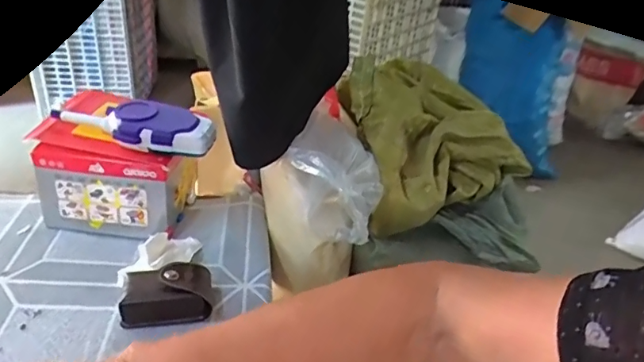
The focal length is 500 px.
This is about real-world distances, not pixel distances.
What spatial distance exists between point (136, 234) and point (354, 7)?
0.962 metres

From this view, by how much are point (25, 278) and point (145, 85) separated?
1.590m

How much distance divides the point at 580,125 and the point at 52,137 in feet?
4.262

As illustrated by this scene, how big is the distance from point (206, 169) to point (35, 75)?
133.2cm

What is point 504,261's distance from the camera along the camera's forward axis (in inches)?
22.31

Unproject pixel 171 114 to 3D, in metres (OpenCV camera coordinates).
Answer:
(-0.155, -0.068, 0.512)

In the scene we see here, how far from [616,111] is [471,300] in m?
1.175

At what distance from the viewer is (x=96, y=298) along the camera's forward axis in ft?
1.518

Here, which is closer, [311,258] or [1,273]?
[1,273]

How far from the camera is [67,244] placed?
0.515 metres

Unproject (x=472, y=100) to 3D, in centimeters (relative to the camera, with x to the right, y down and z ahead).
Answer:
(20.4, -10.9, 67.7)

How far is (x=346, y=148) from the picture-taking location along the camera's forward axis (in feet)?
1.671

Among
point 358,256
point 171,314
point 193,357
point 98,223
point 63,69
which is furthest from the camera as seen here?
point 63,69

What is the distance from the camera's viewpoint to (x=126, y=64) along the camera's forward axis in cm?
170.1

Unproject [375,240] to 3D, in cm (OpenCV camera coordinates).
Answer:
(6.3, 7.1, 58.6)

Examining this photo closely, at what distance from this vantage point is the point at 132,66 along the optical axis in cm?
170.5

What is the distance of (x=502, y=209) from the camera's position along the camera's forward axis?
0.615 metres

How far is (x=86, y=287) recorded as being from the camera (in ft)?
1.552

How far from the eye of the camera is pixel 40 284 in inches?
18.41

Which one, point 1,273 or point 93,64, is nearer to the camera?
point 1,273

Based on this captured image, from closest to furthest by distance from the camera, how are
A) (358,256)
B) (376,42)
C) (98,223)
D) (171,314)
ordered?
(171,314) → (98,223) → (358,256) → (376,42)

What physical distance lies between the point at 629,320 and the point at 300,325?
0.183 meters

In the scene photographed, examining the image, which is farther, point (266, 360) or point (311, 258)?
point (311, 258)
